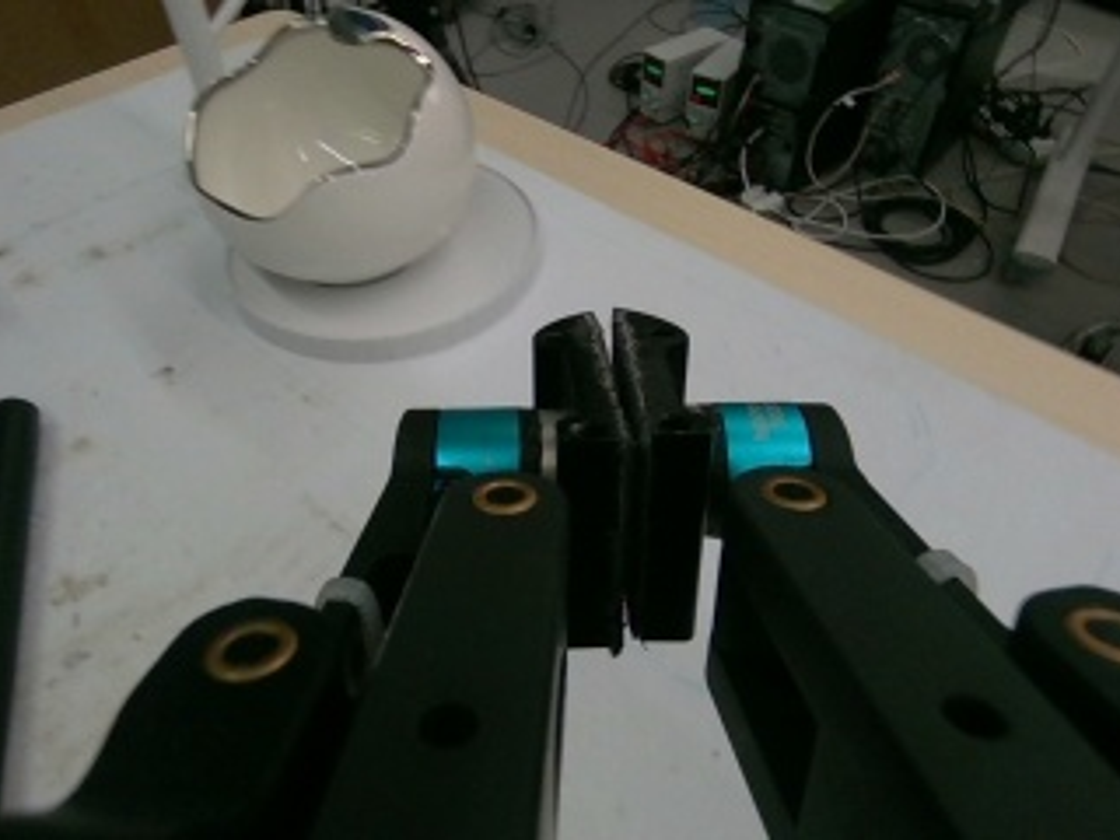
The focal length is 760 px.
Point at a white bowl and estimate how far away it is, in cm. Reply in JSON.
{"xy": [327, 131], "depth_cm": 39.7}
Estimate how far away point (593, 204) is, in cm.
44.5
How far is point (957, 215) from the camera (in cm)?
144.2
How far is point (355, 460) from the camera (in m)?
0.32
